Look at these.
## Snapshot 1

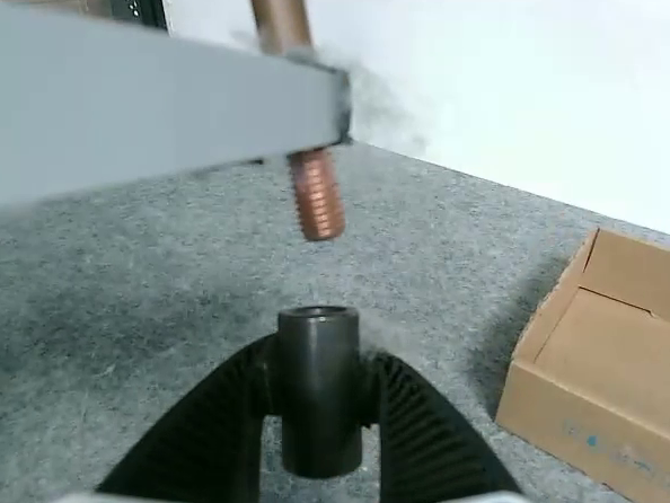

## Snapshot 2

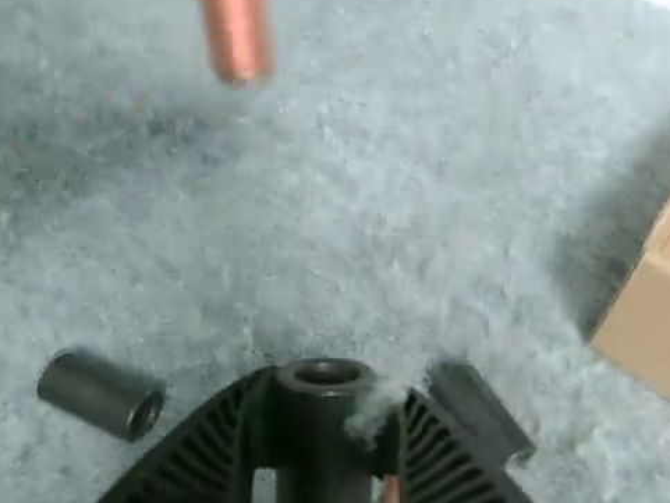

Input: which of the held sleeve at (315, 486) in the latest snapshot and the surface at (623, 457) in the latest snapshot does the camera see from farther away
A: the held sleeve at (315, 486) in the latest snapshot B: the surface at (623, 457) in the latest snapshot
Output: B
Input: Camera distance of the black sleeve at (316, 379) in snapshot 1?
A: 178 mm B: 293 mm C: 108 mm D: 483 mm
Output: C
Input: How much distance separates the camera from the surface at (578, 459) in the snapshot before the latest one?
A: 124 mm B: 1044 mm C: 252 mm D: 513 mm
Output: C
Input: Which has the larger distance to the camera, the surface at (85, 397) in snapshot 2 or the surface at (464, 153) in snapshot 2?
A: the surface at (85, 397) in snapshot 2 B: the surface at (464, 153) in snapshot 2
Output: B
